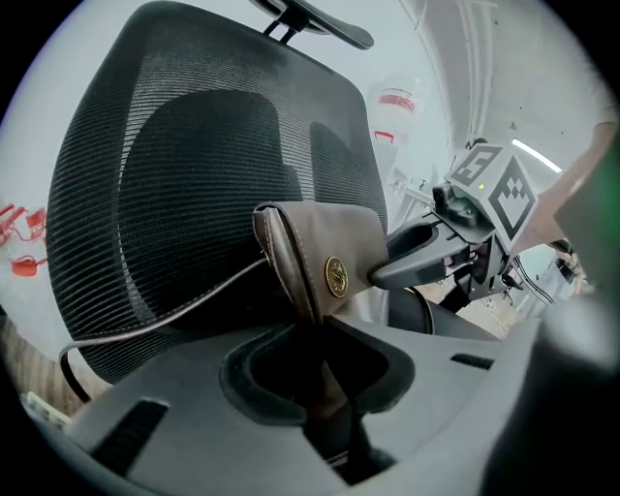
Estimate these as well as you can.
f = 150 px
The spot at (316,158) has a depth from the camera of 17 centimetres.
